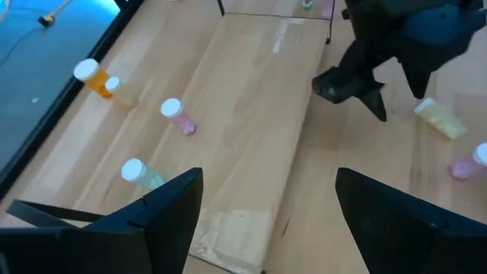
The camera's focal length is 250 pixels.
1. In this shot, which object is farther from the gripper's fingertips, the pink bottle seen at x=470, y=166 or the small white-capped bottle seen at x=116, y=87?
the small white-capped bottle
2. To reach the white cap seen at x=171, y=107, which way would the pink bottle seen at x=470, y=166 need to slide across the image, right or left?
left
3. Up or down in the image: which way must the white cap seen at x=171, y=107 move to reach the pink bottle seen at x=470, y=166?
down
